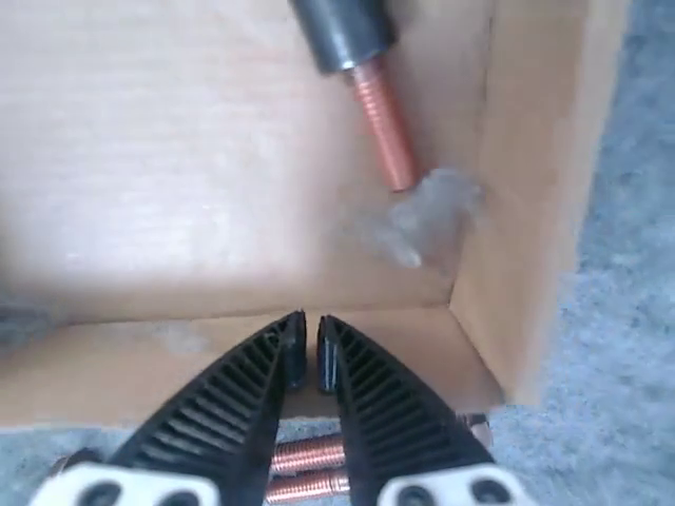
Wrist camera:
<question>If you covered the half of the photo that does show the part of the brown cardboard box near (188, 176), which half would stay visible, right or left?</question>
<answer>right</answer>
<question>Where would you grab the brown cardboard box near (188, 176), its right or left side, to pull it out toward the nearest side edge of the image?</question>
<answer>left</answer>
